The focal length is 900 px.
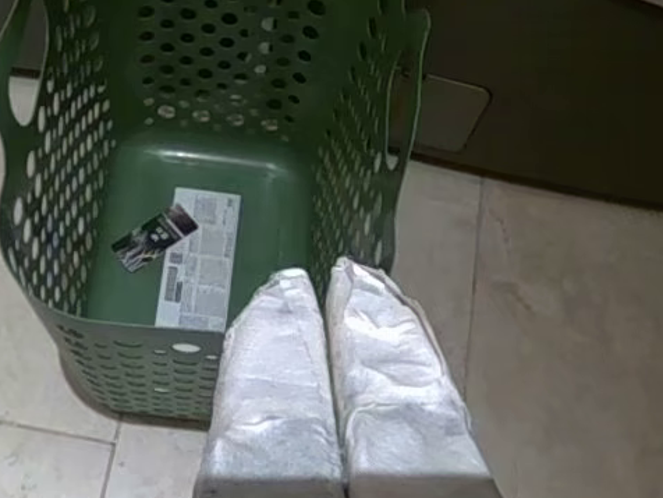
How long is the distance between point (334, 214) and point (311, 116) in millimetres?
155

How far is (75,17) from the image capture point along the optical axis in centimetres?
75.0

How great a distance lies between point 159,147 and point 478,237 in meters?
0.370

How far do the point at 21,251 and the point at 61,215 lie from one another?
0.126 metres

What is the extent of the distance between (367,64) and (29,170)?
0.308 meters

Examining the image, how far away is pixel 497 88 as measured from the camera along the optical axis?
0.928 metres

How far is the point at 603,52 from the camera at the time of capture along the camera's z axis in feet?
2.837

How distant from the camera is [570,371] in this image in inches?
38.43

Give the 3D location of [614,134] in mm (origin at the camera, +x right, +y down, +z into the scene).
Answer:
(286, -116, 964)

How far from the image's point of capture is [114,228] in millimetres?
952

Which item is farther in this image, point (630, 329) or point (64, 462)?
point (630, 329)

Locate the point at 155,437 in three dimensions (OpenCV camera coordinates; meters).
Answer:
(-0.175, 0.183, 0.861)

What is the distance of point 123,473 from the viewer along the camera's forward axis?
33.00 inches

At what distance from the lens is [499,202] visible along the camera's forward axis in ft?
3.475

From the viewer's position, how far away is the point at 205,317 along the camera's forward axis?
0.928m

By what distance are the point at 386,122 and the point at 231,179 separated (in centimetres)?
33.1

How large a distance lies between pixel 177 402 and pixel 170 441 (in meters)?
0.094

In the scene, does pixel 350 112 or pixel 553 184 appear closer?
pixel 350 112

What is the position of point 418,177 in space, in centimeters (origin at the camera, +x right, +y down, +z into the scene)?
(9.6, -8.2, 106.2)

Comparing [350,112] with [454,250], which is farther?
[454,250]

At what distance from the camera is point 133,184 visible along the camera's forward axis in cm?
98.1
